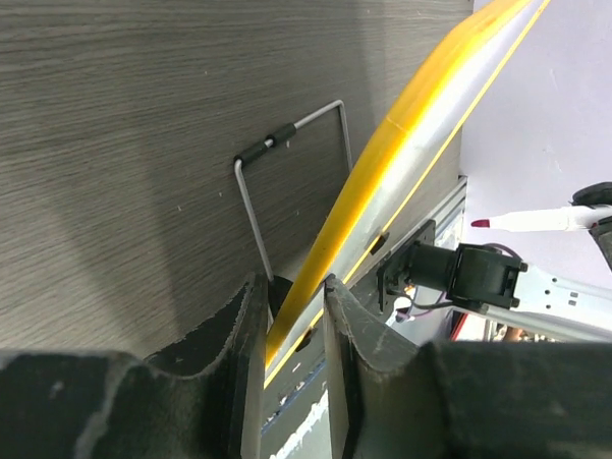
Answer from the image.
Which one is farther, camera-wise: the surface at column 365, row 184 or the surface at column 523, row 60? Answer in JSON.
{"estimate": "surface at column 523, row 60"}
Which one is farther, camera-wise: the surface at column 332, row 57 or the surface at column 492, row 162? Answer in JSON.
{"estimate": "surface at column 492, row 162"}
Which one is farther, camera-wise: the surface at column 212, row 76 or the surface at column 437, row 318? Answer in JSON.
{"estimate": "surface at column 437, row 318"}
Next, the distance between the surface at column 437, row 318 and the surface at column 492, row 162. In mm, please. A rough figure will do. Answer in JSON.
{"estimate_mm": 327}
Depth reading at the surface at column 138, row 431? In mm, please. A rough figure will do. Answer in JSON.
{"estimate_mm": 32}
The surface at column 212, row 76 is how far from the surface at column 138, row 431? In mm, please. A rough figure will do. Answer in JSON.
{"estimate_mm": 249}
